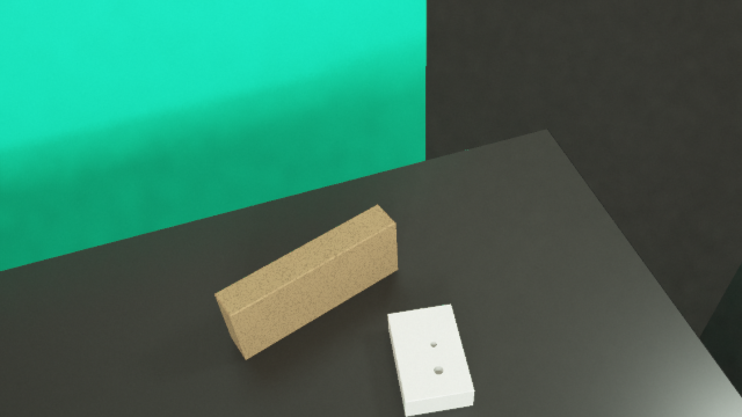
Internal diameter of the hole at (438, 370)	0.6 cm
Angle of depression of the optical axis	48°
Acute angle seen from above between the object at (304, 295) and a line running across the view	34°
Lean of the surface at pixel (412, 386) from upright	90°
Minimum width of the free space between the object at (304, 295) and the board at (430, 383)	3.7 cm
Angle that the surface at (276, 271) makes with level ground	0°
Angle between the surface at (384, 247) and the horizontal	90°
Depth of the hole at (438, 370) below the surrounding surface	0.6 cm
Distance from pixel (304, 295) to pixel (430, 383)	9.9 cm
